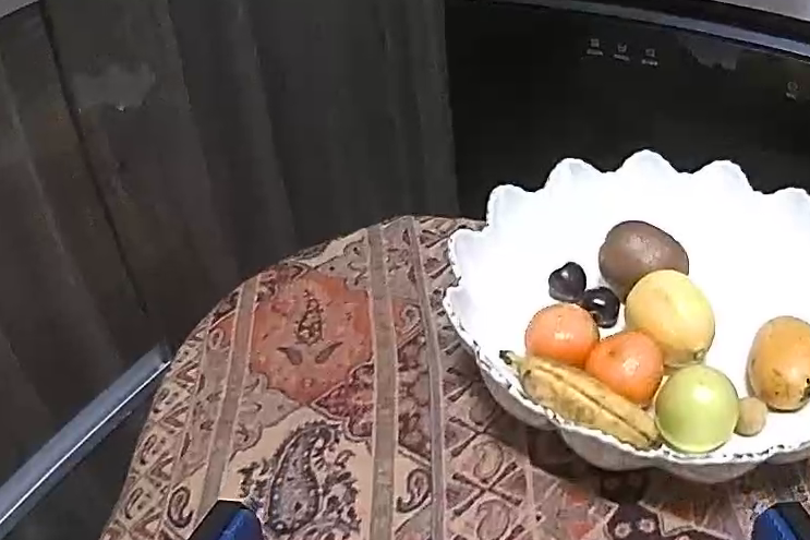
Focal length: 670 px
Hooking the white scalloped bowl seen at (760, 251) and towing it leftward across the picture would take it which way, away from the centre or toward the centre? Answer: toward the centre
Would taping a card over the right half of the image leave the white scalloped bowl seen at (760, 251) mostly uncovered? Answer: no
